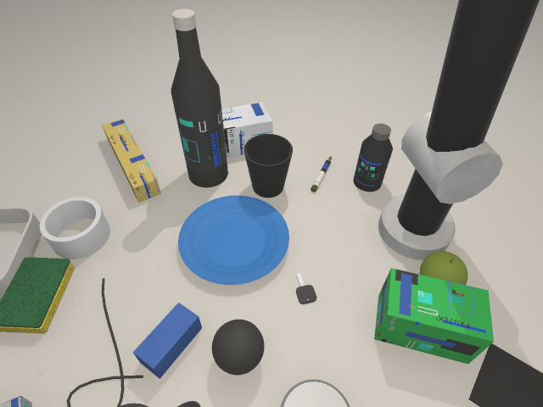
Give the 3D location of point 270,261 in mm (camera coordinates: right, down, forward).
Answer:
(-2, 91, 600)

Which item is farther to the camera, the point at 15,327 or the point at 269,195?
the point at 269,195

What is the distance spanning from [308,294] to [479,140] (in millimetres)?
309

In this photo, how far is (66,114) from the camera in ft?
2.847

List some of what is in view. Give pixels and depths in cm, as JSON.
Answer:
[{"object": "bottle", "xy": [373, 158], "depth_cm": 65.9}, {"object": "sponge", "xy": [34, 294], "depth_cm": 54.5}, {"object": "block", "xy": [168, 340], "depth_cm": 49.1}, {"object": "box", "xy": [433, 316], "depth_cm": 47.3}]

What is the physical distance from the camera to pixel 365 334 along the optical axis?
0.538 metres

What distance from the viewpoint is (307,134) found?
0.830 meters

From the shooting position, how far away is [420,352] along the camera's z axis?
1.712ft

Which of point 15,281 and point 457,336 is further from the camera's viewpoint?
point 15,281

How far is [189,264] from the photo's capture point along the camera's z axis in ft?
1.940

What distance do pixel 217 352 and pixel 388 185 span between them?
445mm

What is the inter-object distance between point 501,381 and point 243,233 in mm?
414

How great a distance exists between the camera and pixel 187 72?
56.4 cm

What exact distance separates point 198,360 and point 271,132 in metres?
0.442

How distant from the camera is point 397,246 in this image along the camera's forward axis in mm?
615

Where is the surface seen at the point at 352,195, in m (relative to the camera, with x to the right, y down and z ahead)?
(0.150, -0.015, 0.713)

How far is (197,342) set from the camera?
1.732ft

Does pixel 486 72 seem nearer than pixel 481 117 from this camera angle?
Yes
